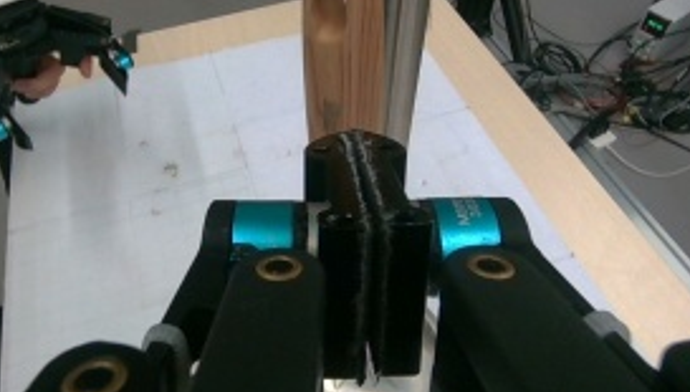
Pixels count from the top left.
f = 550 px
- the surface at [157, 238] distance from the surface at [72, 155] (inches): 6.2
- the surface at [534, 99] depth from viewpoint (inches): 60.3
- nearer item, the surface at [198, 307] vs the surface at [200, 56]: surface at [198, 307]
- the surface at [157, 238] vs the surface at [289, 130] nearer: surface at [157, 238]
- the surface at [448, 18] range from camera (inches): 29.7
